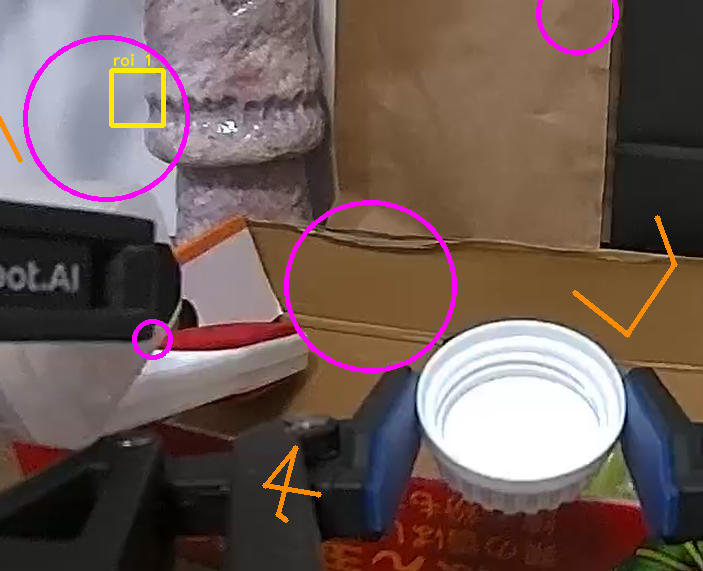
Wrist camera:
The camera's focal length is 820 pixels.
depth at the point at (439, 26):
19.8 inches.
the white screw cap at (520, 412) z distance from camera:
5.4 inches.
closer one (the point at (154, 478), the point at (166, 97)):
The point at (154, 478).
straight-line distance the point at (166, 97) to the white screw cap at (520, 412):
17.6 inches.
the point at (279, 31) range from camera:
20.6 inches.
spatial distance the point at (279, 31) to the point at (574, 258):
9.7 inches.
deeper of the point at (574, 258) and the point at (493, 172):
The point at (493, 172).
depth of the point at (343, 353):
18.9 inches.
